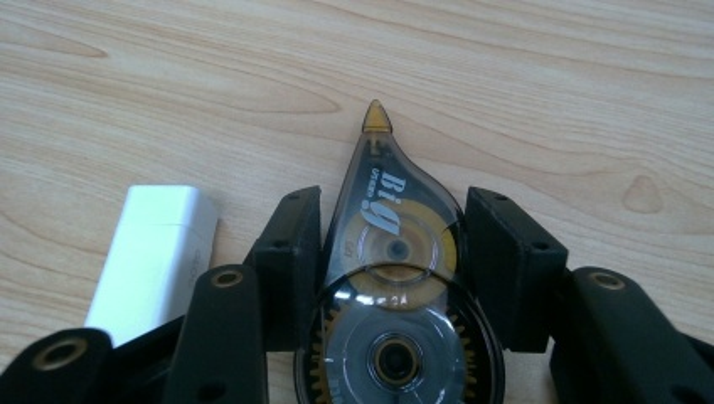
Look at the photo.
camera to the white eraser-like block at [155, 253] distance pls
Measure in cm. Reply in plain English. -> Maybe 8.9 centimeters.
camera to the surface at [194, 138] distance pls
Measure in cm. Reply in plain English. -> Maybe 12.8 centimeters.
camera to the correction-tape dispenser at [393, 253] distance pls
Measure in cm. Reply in plain English. -> Maybe 8.4 centimeters.
camera to the surface at [563, 239] distance pls
Measure in cm. Reply in plain English. -> Maybe 11.2 centimeters.
camera to the surface at [204, 39] distance pls
Measure in cm. Reply in plain English. -> Maybe 14.9 centimeters.
